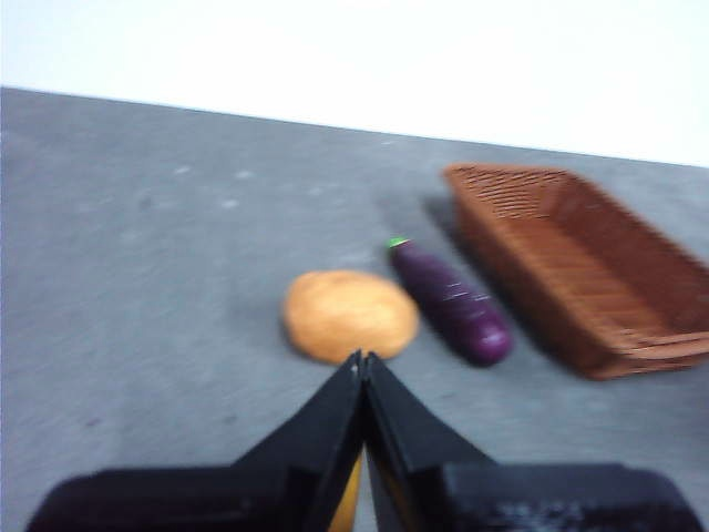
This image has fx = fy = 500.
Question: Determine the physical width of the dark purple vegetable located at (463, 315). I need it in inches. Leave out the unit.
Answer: 1.6

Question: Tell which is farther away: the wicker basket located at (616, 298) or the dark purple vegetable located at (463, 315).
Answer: wicker basket

